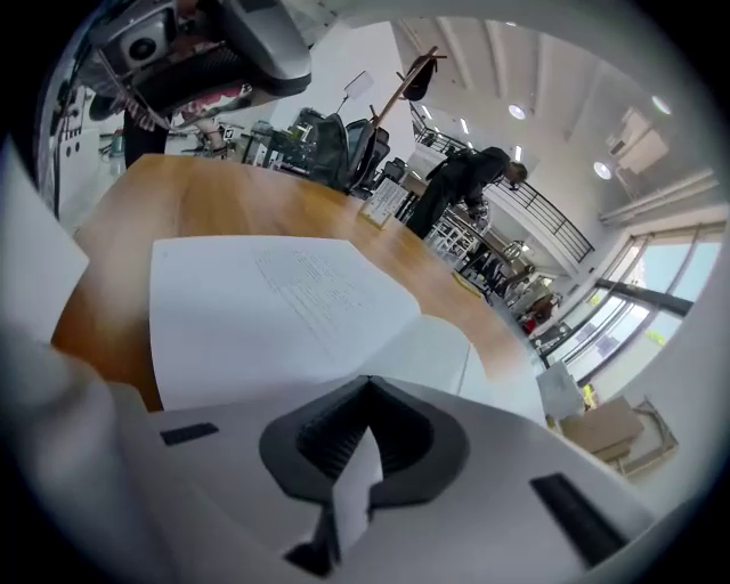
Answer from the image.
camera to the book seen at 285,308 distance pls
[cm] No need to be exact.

approx. 14 cm

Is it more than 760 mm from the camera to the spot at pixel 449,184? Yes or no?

yes

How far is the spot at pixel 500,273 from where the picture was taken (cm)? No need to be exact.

approx. 245 cm

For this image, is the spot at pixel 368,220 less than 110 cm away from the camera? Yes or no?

yes

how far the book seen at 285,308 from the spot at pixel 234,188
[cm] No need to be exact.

approx. 29 cm

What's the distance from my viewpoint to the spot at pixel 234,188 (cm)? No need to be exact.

approx. 24 cm

